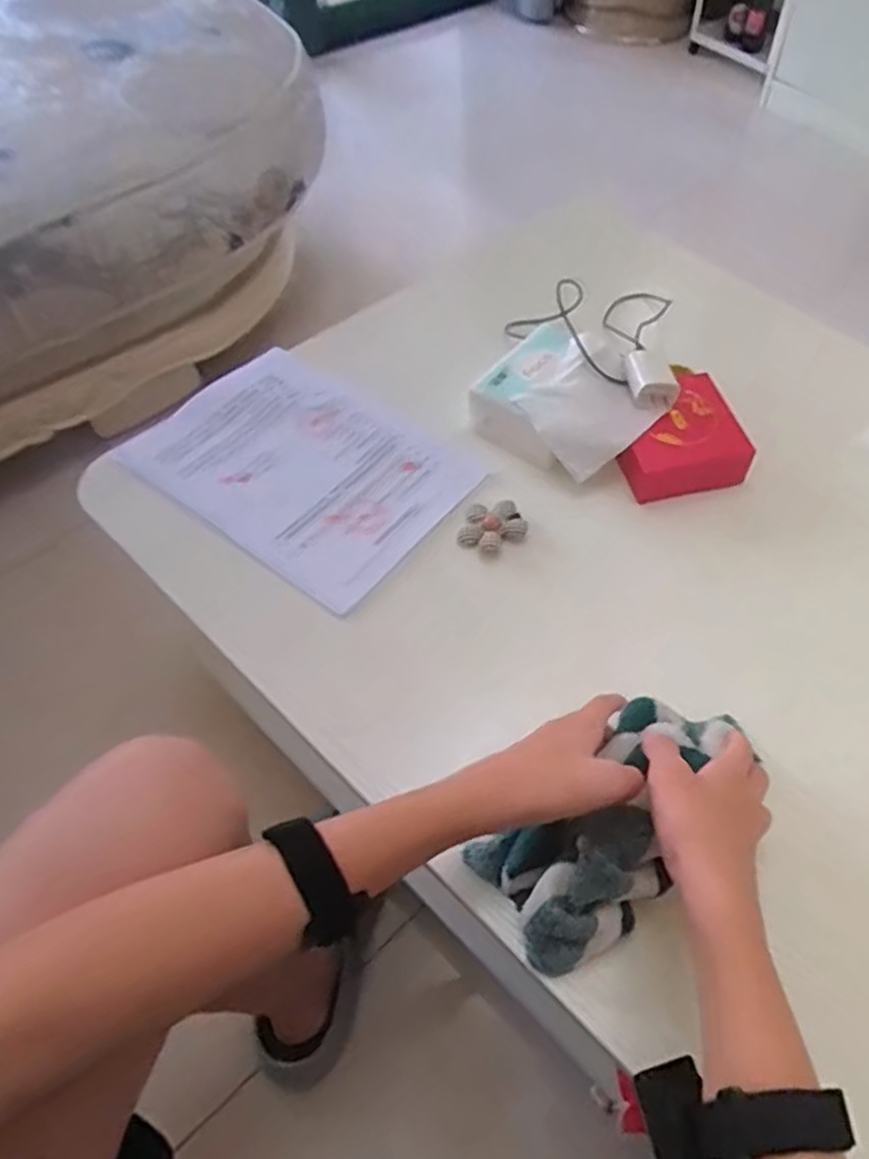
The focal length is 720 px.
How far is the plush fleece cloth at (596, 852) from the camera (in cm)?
49.9
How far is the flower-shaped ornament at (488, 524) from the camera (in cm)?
66.3
